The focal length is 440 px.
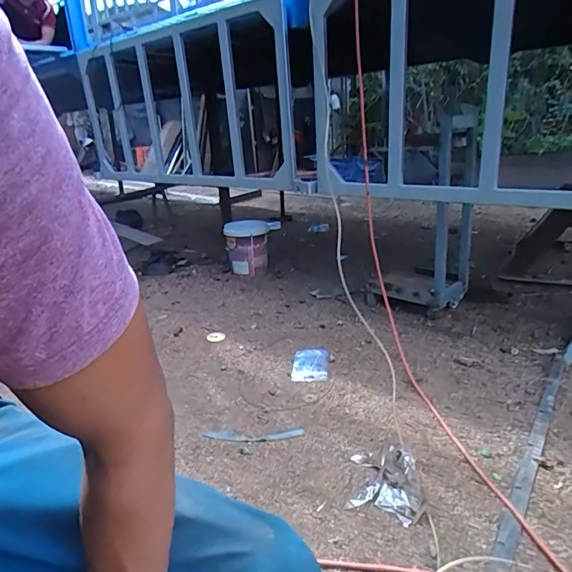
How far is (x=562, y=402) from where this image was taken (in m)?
1.498

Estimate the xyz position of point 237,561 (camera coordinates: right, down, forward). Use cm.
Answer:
(-4.9, 27.5, 44.0)

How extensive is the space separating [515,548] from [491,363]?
863 mm

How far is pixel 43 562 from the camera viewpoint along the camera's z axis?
37.2cm

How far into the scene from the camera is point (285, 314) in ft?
7.664

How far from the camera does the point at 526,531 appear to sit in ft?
3.452

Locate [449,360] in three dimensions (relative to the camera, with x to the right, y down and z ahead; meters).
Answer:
(0.675, 0.309, 1.823)

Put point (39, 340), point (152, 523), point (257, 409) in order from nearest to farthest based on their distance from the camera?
point (39, 340), point (152, 523), point (257, 409)

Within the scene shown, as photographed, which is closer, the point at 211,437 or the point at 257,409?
the point at 211,437

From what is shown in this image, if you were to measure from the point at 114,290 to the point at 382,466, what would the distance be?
117.8cm

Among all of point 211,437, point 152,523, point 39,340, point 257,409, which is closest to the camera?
point 39,340

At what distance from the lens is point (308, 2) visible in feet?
7.148

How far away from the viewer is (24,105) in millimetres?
198

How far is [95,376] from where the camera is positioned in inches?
11.09

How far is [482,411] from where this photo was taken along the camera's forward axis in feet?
4.899

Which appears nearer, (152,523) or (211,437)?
(152,523)

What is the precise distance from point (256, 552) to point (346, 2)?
2178mm

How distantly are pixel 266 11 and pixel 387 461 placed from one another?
2.211 meters

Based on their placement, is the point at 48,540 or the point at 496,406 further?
the point at 496,406

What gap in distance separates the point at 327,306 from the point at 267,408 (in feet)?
2.882

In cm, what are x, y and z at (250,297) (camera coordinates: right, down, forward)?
(-20.3, 6.4, 254.9)

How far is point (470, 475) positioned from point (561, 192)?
3.230 feet

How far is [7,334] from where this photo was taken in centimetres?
23.3
